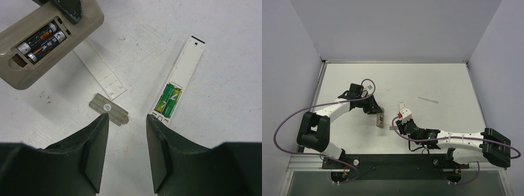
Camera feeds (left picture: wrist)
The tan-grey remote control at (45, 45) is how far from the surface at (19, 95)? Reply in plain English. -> They're about 12.0cm apart.
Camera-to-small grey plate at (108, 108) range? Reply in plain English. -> It's 23.5cm away.
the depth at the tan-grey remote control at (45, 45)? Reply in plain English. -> That's 15.3cm.
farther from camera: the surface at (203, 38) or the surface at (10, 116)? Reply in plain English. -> The surface at (203, 38) is the farther one.
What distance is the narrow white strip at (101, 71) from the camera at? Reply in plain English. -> The narrow white strip at (101, 71) sits about 24.8cm away.
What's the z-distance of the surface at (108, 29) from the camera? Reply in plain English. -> About 26.9cm.
